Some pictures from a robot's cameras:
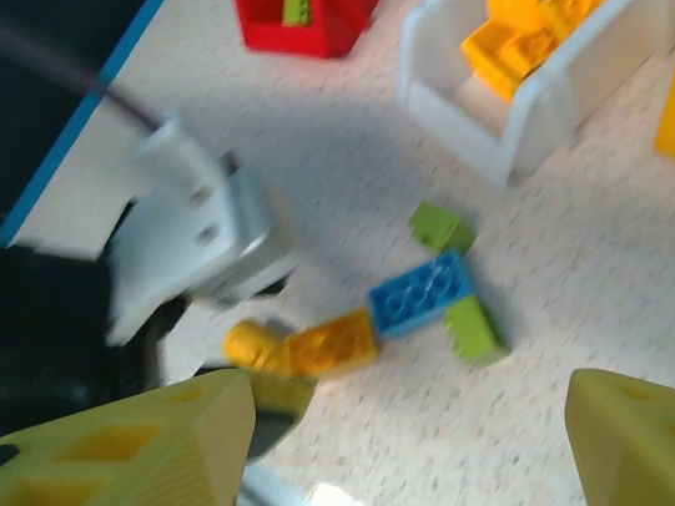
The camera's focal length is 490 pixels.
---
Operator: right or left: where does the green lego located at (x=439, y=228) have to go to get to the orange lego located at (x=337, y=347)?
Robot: Left.
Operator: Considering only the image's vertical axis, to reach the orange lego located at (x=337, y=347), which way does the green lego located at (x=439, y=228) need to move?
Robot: Down.
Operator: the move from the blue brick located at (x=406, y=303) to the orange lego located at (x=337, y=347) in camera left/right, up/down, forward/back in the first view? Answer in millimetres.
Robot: Left: 44 mm, down: 30 mm, forward: 10 mm.
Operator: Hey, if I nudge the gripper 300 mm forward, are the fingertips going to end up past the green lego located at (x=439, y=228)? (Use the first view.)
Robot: Yes.
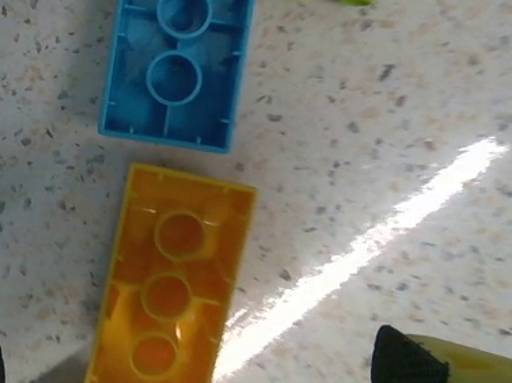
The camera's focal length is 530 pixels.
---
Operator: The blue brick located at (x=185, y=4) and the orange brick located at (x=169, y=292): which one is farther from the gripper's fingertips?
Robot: The blue brick.
